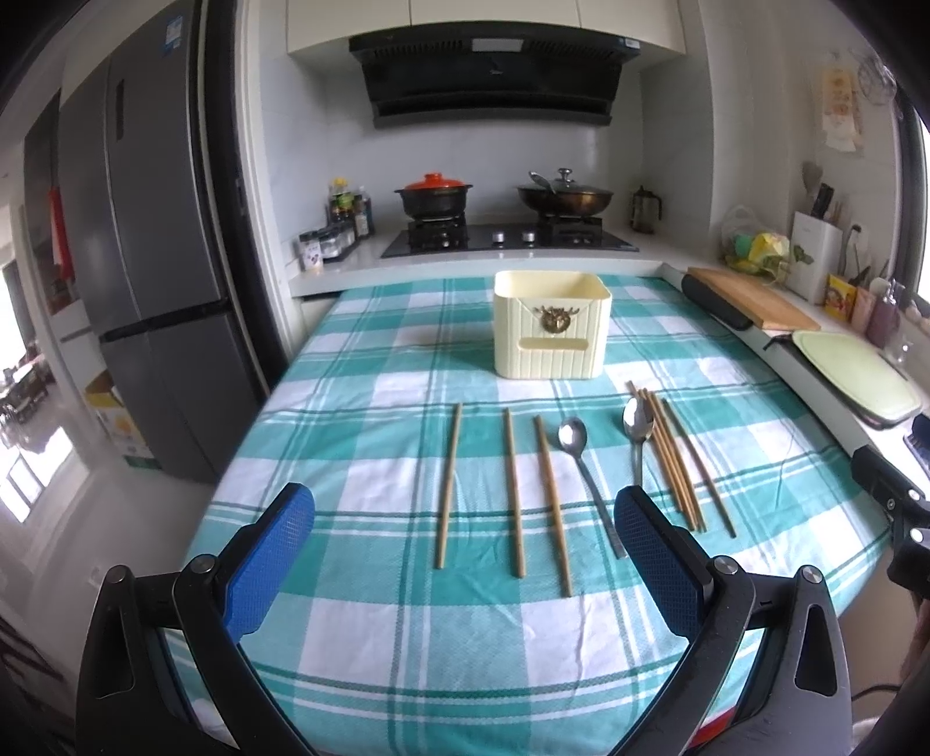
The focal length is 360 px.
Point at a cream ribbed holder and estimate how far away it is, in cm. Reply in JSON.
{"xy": [550, 316], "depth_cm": 45.5}
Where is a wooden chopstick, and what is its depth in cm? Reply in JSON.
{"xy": [540, 429], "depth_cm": 41.9}
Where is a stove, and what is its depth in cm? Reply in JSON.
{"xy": [450, 234], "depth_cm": 105.3}
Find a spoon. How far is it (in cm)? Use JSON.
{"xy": [573, 434], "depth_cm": 39.3}
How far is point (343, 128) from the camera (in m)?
1.089
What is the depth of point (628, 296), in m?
0.772
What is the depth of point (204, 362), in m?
0.930
